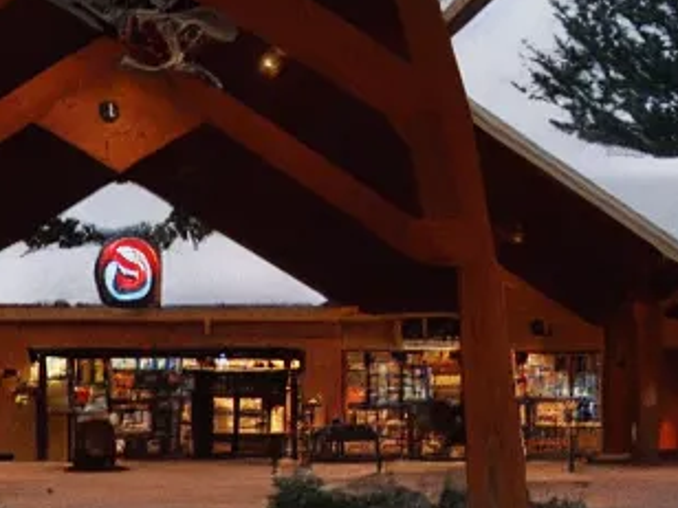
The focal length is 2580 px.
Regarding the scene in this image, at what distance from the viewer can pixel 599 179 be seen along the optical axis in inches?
1946

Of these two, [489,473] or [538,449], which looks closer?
[489,473]

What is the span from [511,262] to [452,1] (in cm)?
1704

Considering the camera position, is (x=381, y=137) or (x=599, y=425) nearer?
(x=381, y=137)

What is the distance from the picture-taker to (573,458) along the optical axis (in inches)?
1703

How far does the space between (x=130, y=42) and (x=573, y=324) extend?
15258 mm

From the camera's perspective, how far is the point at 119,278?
46.2 m

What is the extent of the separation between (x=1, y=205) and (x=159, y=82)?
638 cm

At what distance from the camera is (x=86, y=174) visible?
149 ft

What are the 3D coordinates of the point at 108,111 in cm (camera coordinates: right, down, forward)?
(-377, -235, 4236)

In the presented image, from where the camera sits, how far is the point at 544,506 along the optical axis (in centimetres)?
2865

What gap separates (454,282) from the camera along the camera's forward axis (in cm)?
4643

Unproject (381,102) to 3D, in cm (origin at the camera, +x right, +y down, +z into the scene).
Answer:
(40, -141, 2391)

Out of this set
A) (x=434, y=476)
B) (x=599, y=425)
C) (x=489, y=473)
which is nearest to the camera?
(x=489, y=473)

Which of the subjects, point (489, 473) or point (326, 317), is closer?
point (489, 473)

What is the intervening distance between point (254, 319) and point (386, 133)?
8366 millimetres

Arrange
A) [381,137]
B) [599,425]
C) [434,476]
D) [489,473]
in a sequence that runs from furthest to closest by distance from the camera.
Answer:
[599,425] → [381,137] → [434,476] → [489,473]

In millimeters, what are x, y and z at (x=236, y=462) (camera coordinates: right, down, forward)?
(-1877, 3835, 47591)

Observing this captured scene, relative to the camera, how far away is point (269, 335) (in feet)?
157

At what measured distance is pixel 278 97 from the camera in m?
39.9

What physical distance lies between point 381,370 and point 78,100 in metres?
9.35

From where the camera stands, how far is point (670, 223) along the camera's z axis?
45.4 m

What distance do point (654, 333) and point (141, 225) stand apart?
1788 centimetres
